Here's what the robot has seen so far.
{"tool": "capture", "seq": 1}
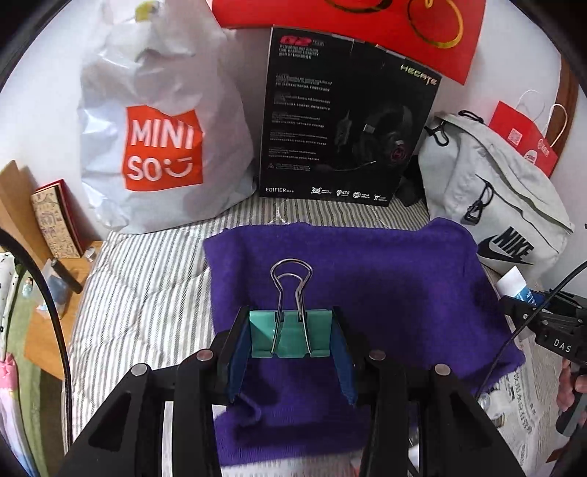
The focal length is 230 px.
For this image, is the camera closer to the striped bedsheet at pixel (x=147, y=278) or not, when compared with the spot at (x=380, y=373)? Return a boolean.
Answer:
False
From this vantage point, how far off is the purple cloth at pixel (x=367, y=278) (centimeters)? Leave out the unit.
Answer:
24.3
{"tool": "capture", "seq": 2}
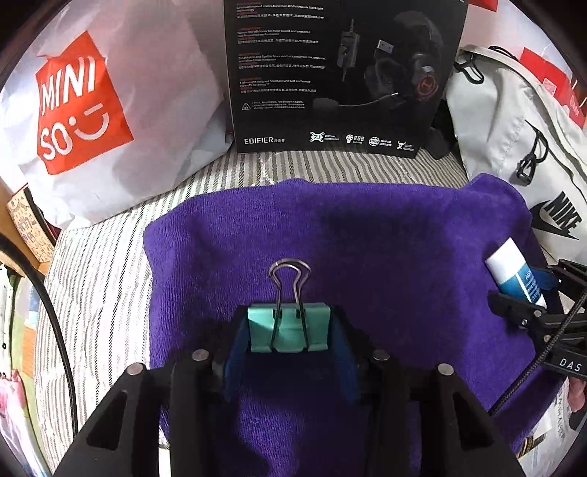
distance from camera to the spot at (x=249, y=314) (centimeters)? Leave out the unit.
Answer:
10.6
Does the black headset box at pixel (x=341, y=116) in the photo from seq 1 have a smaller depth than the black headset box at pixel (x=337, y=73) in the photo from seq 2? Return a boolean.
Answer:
False
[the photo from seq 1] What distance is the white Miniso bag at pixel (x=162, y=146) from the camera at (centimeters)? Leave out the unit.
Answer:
15.5
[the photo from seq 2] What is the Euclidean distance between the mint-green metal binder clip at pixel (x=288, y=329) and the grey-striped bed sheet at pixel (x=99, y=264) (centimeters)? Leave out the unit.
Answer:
17.1
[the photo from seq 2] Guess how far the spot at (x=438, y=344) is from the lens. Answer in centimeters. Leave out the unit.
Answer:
11.7
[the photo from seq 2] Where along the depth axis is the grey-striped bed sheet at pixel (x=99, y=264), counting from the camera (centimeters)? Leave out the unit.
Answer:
14.4
